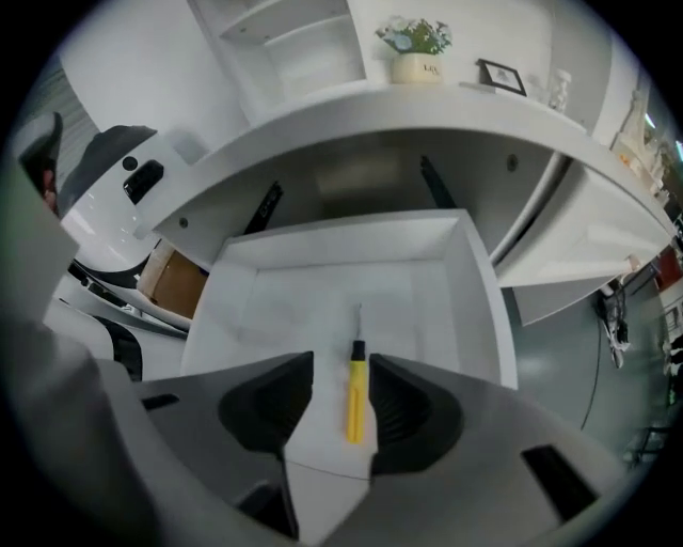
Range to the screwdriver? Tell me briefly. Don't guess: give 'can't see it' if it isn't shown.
The camera is 15.1 centimeters from the screwdriver.

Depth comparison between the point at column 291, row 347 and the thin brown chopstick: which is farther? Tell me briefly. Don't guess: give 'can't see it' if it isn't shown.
can't see it

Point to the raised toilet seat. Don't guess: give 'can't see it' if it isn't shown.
can't see it

